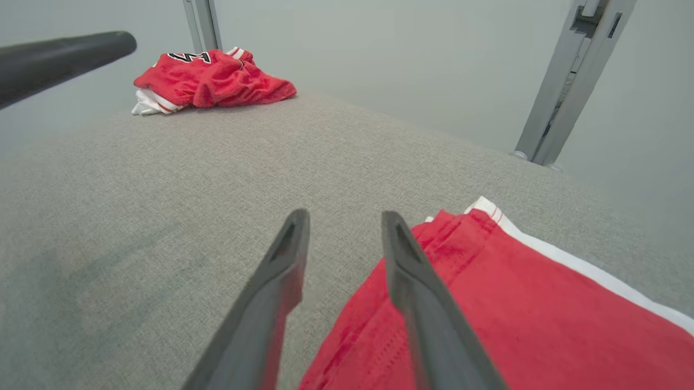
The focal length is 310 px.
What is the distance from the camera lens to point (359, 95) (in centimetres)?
80.3

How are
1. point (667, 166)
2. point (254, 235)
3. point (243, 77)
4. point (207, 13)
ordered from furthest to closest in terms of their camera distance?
point (207, 13) → point (667, 166) → point (243, 77) → point (254, 235)

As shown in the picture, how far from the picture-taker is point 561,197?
299 mm

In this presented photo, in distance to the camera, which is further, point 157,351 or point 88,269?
point 88,269

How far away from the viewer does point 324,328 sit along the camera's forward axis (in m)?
0.186

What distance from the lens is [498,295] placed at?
0.163 m

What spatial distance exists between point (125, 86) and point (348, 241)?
0.974 m

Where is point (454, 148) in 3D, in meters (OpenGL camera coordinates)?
(0.130, 0.057, -0.380)

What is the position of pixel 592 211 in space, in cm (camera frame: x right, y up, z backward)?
(22.3, -1.5, -28.5)

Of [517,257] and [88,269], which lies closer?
[517,257]

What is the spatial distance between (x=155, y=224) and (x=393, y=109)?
622 mm

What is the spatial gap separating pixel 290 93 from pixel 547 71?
44.7 cm

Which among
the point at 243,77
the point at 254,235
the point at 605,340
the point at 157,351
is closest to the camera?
the point at 605,340

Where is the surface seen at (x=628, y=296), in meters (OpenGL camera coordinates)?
(0.148, -0.054, -0.164)

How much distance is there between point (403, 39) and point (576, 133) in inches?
15.02

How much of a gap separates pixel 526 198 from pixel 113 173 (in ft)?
1.353

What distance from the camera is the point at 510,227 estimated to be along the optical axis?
197mm

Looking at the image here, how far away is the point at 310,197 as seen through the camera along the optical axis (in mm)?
278

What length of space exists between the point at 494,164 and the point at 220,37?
1036 mm

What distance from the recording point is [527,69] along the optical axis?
0.559 meters

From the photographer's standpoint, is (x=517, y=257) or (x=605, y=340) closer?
(x=605, y=340)

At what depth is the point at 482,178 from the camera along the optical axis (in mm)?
317

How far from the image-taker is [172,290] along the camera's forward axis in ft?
0.681
